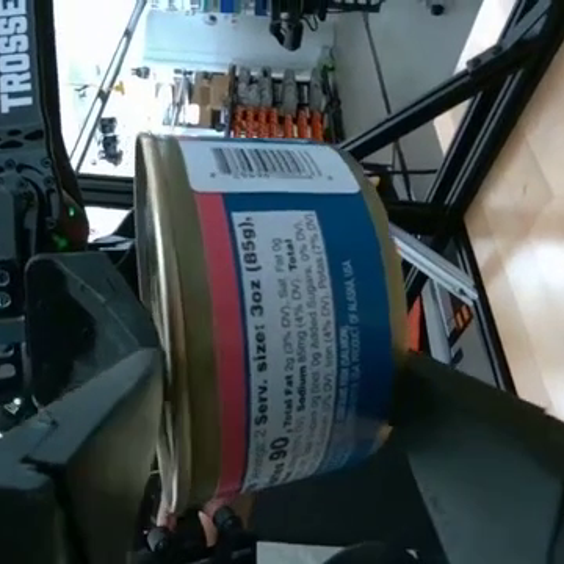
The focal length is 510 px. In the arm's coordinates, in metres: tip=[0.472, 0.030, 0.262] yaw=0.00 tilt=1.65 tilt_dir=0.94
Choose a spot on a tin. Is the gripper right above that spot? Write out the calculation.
Tin: pixel (271, 267)
Where the gripper would land: right of the picture
Gap right in the picture ≈ 0.016 m (as if seen from straight overhead; perspective puts the point's pixel left of the landing spot)
Gap up in the picture ≈ -0.022 m
Picture right, in the arm's axes = (cos(yaw), sin(yaw)) = (cos(0.00), sin(0.00)) = (1.000, 0.000)
Picture up, in the arm's axes = (-sin(yaw), cos(yaw)) = (0.000, 1.000)
Move = gap right · picture right + gap up · picture up = 0.016 · (1.000, 0.000) + (-0.022) · (0.000, 1.000) = (0.016, -0.022) m
Target = tip + move = (0.472, 0.030) + (0.016, -0.022) = (0.488, 0.008) m
Length of the move = √(0.016² + (-0.022)²) = 0.027 m
Lined up (within 0.02 m)? 0.027 ≥ 0.02, so no
